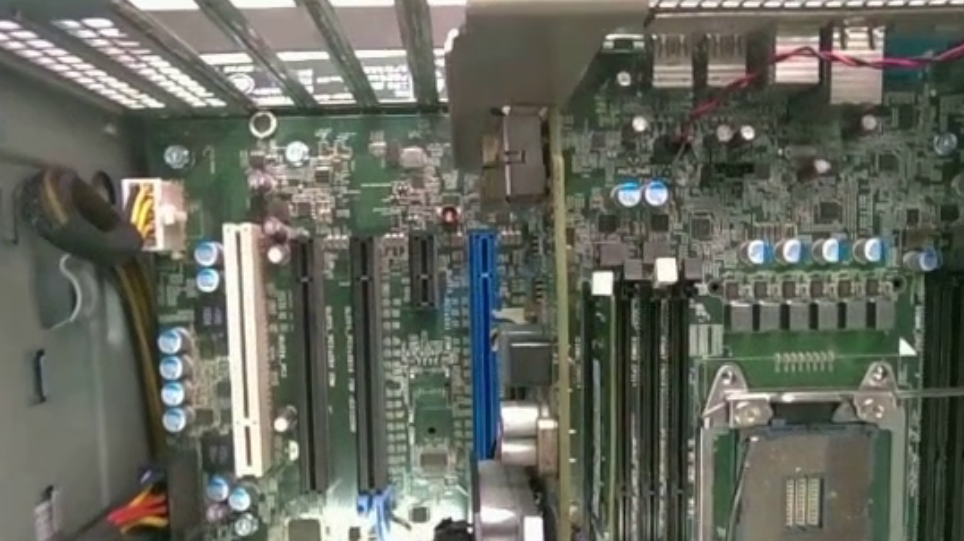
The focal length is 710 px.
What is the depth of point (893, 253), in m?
0.251
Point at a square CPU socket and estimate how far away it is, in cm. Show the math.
Position in the image: (805, 502)
Edge pixels: (740, 504), (871, 509)
Apparent size = sqrt((871 - 740)^2 + (509 - 504)^2) = 131 px
Real size ≈ 4.9 cm
Distance from the camera = focal length * real size / apparent size = 710 * 4.9 / 131 = 26.6 cm
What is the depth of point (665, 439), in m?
0.254
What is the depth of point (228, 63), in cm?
18.9
